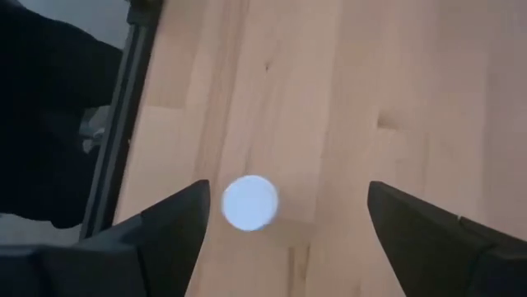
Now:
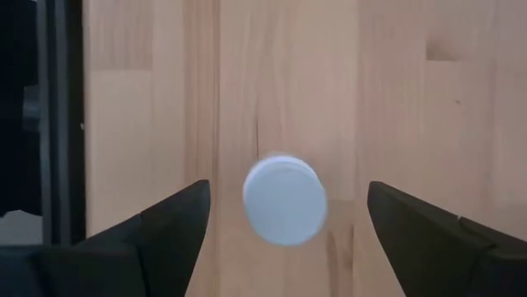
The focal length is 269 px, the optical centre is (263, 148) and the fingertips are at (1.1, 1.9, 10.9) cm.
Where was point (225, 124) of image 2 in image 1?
[225, 156]
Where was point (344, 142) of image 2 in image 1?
[310, 177]
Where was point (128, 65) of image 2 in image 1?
[169, 104]
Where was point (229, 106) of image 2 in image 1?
[230, 143]
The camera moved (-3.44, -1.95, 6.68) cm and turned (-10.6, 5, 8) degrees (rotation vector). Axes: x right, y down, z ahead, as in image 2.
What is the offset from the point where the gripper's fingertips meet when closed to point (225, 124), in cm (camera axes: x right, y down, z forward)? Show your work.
Same point in image 1: (225, 156)
Lens distortion: small
With the camera's turn undone = (225, 156) rotated by (10.6, -5, -8) degrees = (198, 113)
Disparity in x = 198 − 225 = -27 px
Pixels from centre = 198 − 263 = -65 px
Depth = (focal length × move right − pixels from centre × move ahead) ÷ disparity = (269 × (-3.44) − (-65) × 6.68) ÷ (-27) = (-925.36 − (-434.2)) ÷ (-27) = -491.16 ÷ (-27) = 18.2 cm
Right of the camera = (x − centre x) × depth ÷ focal length = (225 − 263) × 18.2 ÷ 269 = -2.6 cm
Down from the camera = (y − centre y) × depth ÷ focal length = (124 − 148) × 18.2 ÷ 269 = -1.6 cm
From the fingertips = (right, down, depth) − fingertips = (-2.6, -1.6, 18.2) − (1.1, 1.9, 10.9) = (-3.7, -3.5, 7.3) cm
Between the fingers? no
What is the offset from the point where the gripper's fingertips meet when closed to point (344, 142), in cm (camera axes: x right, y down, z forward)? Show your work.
Same point in image 1: (310, 177)
Lens distortion: small
With the camera's turn undone = (310, 177) rotated by (10.6, -5, -8) degrees = (286, 122)
Disparity in x = 286 − 344 = -58 px
Pixels from centre = 286 − 263 = 23 px
Depth = (focal length × move right − pixels from centre × move ahead) ÷ disparity = (269 × (-3.44) − 23 × 6.68) ÷ (-58) = (-925.36 − 153.64) ÷ (-58) = -1079 ÷ (-58) = 18.6 cm
Right of the camera = (x − centre x) × depth ÷ focal length = (344 − 263) × 18.6 ÷ 269 = 5.6 cm
Down from the camera = (y − centre y) × depth ÷ focal length = (142 − 148) × 18.6 ÷ 269 = -0.4 cm
From the fingertips = (right, down, depth) − fingertips = (5.6, -0.4, 18.6) − (1.1, 1.9, 10.9) = (4.5, -2.3, 7.7) cm
Between the fingers? no
